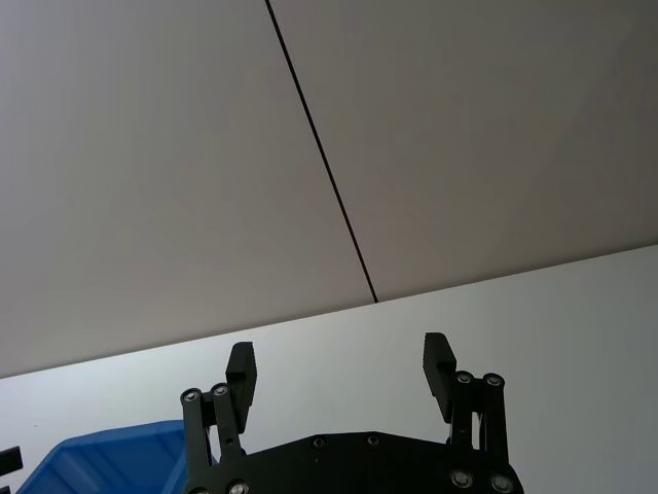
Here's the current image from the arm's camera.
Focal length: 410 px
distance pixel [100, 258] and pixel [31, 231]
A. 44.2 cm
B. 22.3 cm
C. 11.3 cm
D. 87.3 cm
C
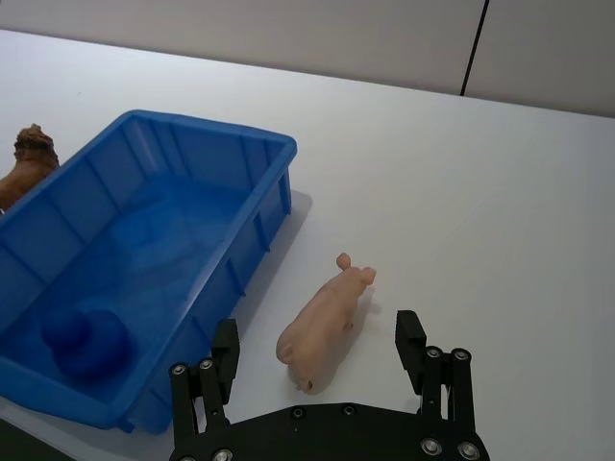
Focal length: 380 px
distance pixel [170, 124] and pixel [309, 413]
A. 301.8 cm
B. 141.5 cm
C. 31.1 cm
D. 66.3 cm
C
